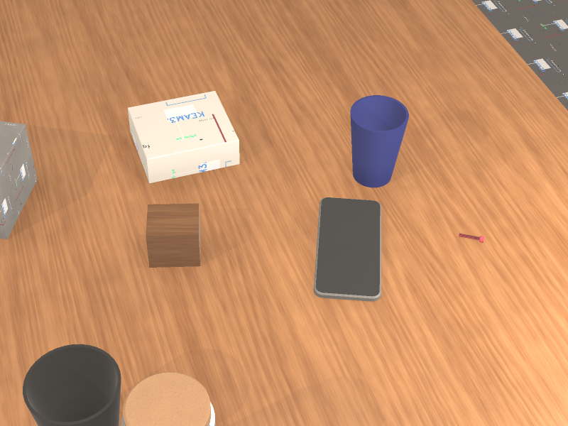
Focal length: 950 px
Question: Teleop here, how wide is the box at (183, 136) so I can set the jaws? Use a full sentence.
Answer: Edge to edge, the box at (183, 136) spans 0.120 m.

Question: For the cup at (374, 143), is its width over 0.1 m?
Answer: No.

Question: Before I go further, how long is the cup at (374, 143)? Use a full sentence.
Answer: From one end to the other, the cup at (374, 143) is roughly 0.111 m.

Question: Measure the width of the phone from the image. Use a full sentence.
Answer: In reality, the phone is 0.072 m wide.

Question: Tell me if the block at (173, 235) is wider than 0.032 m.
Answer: Yes.

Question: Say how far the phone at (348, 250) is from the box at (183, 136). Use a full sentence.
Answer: The straight-line distance between the phone at (348, 250) and the box at (183, 136) is 0.252 m.

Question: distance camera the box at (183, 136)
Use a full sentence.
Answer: The box at (183, 136) sits 1.161 m from the camera.

